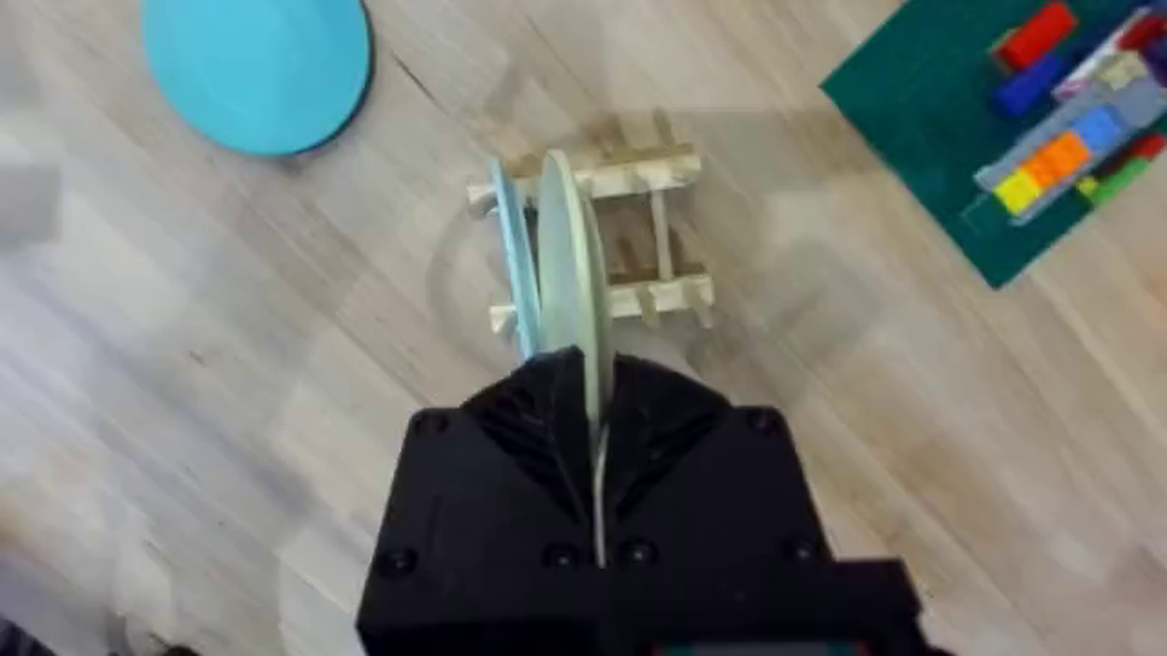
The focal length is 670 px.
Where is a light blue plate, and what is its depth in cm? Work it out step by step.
Position in the image: (261, 62)
Edge pixels: (155, 77), (369, 77)
Size in pixels = 369 - 155 = 214 px
Actual size: about 11.1 cm
Distance = focal length * actual size / size in pixels = 670 * 11.1 / 214 = 34.8 cm
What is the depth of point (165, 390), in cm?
40.1
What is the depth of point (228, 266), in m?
0.38
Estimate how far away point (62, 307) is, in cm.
38.6
